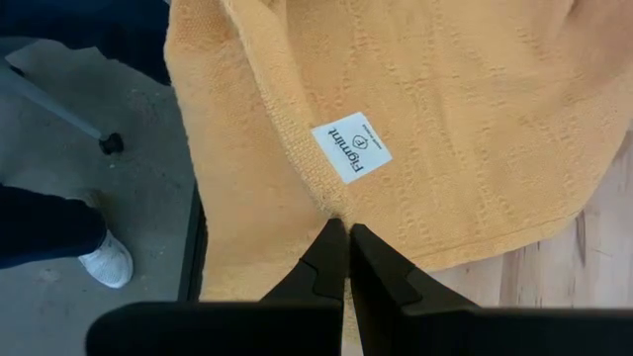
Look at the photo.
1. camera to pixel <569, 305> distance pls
Maybe 25.8cm.
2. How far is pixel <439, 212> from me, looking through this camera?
About 24.7cm.
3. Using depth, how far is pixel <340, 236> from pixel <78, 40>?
About 67.8cm.
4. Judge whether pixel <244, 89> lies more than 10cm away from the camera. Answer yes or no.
yes
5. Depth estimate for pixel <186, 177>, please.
It's 98.4cm away.
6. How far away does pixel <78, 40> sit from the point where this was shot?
Approximately 55.3cm.
